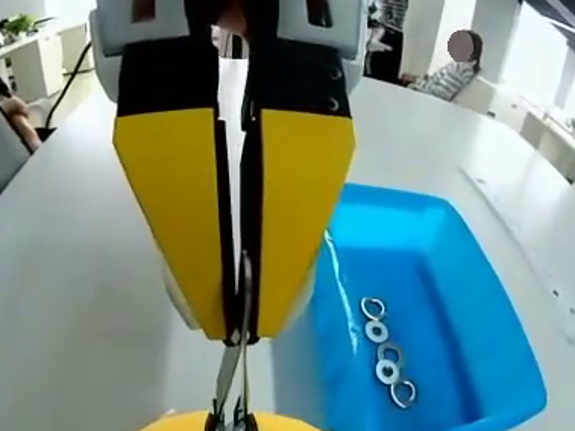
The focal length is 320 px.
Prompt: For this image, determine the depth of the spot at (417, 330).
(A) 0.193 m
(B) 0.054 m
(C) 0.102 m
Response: (A)

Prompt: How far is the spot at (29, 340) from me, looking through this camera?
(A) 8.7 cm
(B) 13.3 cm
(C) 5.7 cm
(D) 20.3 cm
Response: (B)

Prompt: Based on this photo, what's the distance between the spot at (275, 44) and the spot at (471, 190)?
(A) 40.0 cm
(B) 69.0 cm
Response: (A)

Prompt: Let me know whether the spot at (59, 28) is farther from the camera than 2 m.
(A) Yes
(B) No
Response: (A)

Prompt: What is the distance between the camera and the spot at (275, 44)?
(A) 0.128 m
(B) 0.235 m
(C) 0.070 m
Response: (C)

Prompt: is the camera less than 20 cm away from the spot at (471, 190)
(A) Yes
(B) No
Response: (B)

